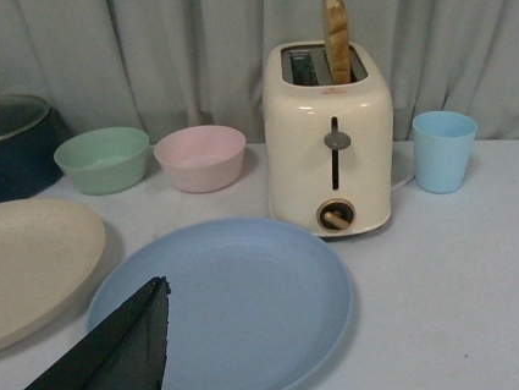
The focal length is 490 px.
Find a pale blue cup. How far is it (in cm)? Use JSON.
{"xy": [445, 174], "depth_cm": 58.4}
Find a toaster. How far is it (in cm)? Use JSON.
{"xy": [327, 128], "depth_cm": 45.3}
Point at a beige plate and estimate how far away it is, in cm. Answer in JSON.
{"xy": [3, 268], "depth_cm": 49.3}
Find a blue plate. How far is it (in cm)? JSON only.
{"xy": [263, 294], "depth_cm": 45.5}
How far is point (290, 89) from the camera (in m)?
0.48
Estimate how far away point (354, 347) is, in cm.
40.4
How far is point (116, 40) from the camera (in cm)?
64.0
